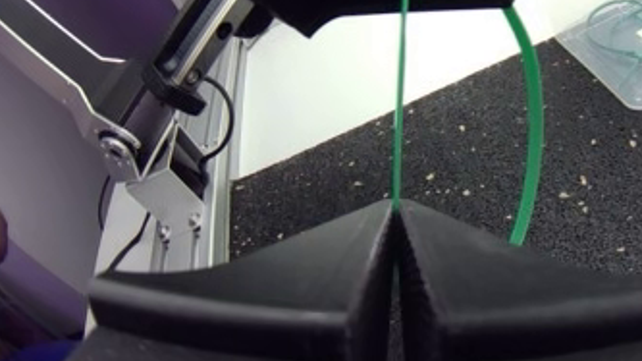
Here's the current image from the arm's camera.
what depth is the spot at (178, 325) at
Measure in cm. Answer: about 4.3 centimetres
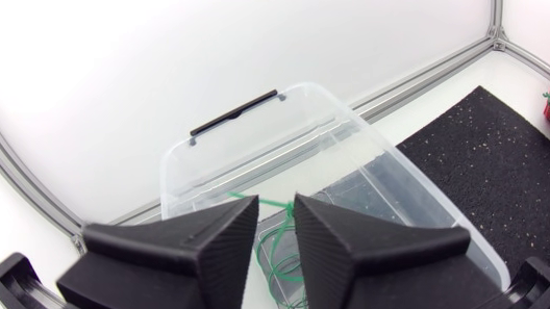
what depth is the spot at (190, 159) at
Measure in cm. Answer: about 25.6 centimetres
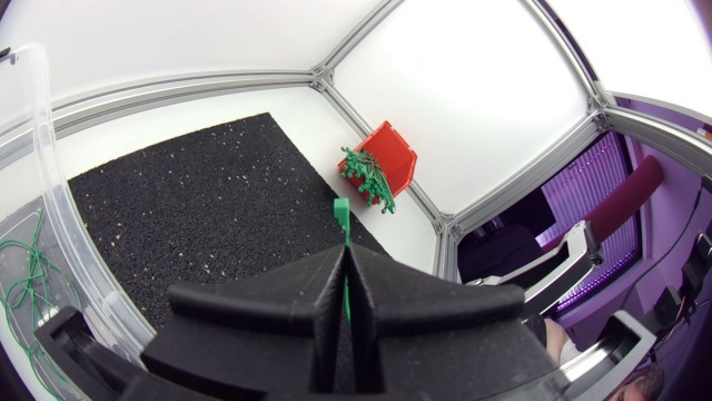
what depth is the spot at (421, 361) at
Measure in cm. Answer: about 3.1 centimetres
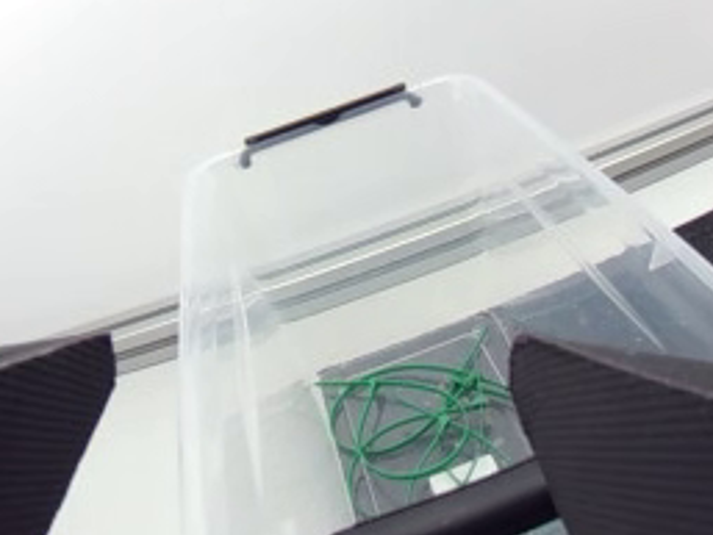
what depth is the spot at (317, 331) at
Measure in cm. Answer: about 49.0 centimetres
